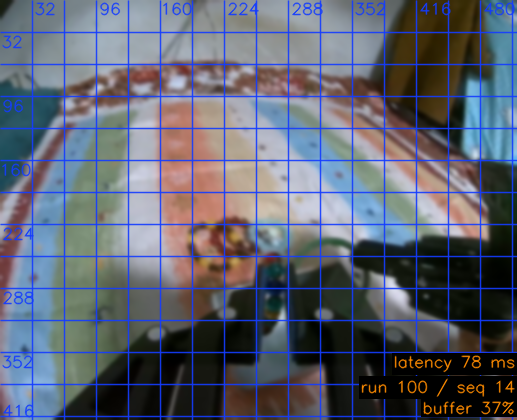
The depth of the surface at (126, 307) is 0.206 m.
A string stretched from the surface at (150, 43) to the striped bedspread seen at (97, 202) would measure 0.852 m.
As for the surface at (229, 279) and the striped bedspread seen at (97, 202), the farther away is the striped bedspread seen at (97, 202).
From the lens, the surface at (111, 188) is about 0.339 m away.
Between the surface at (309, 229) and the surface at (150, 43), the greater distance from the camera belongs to the surface at (150, 43).
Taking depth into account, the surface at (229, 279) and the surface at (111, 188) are 0.269 m apart.
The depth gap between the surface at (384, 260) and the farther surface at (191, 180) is 0.234 m.
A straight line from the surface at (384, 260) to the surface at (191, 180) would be 0.330 m long.
